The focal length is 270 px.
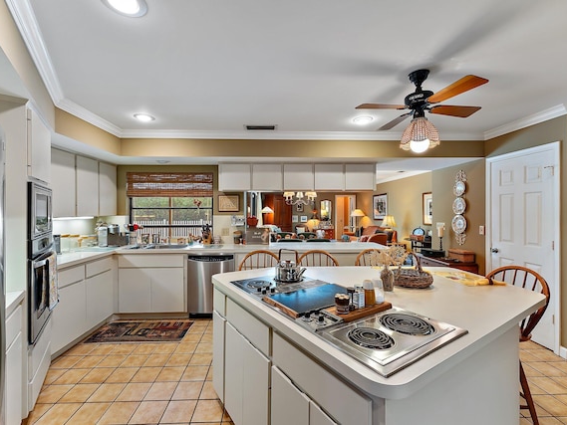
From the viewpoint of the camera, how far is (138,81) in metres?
2.14

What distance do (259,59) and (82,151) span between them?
257cm

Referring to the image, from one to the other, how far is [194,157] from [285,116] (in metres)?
1.35

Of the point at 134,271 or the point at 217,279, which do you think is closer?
the point at 217,279

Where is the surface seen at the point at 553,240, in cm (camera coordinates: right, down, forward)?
(270, 28, 284)

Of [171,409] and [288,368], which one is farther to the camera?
[171,409]

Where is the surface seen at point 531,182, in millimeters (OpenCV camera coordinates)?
(2697, -325, 3079)

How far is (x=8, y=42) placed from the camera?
4.43 feet

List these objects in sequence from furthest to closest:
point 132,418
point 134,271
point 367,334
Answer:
point 134,271
point 132,418
point 367,334

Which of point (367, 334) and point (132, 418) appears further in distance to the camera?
point (132, 418)

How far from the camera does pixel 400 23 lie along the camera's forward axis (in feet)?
5.04

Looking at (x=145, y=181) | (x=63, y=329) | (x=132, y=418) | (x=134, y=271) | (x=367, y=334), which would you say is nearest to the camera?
(x=367, y=334)

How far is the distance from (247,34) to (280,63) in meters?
0.36

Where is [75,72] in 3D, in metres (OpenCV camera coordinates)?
(-1.55, -1.04, 1.99)

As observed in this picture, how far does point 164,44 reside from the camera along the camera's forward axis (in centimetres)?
170

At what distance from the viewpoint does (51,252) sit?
219 cm

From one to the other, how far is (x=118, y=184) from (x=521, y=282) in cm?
534

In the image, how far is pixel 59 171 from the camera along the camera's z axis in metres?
2.90

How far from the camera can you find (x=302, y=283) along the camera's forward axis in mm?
1838

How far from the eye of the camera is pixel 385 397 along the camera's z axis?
0.78 meters

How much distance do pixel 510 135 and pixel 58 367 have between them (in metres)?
5.33

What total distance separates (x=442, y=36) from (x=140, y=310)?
3.97 meters

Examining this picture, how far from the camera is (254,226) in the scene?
4132mm
